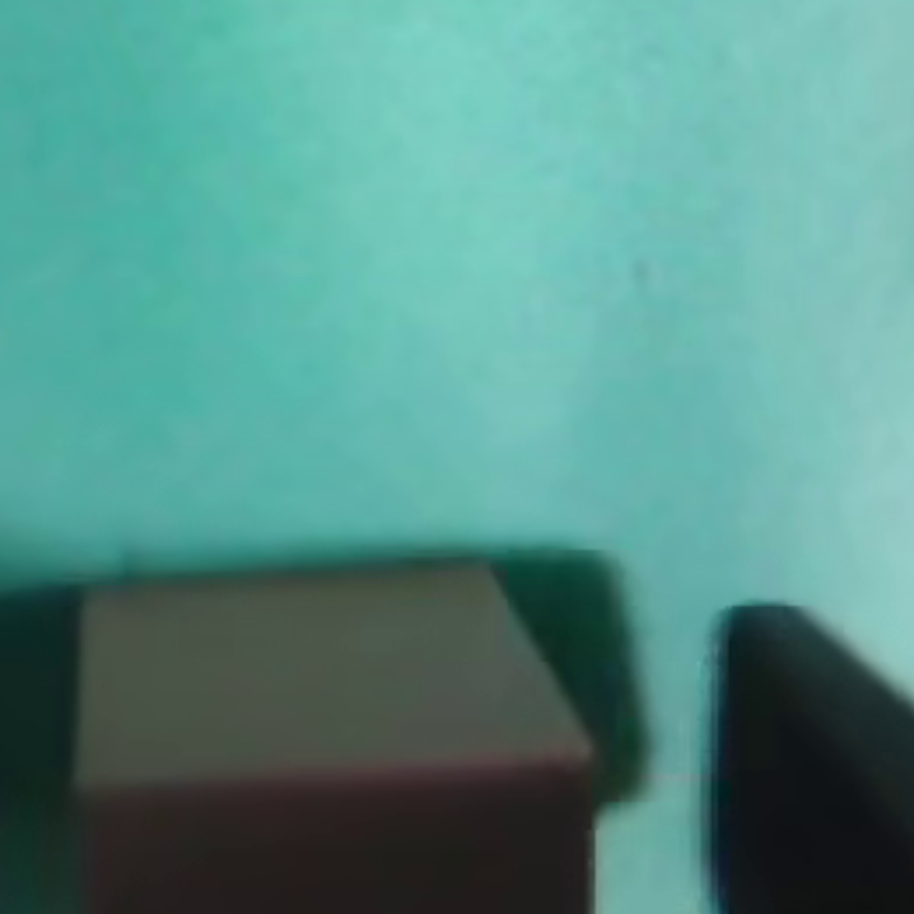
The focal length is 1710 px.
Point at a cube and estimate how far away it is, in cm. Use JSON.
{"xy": [334, 768], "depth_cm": 9.8}
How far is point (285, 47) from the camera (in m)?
0.123
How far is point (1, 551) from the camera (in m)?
0.127
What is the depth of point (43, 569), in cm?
12.8
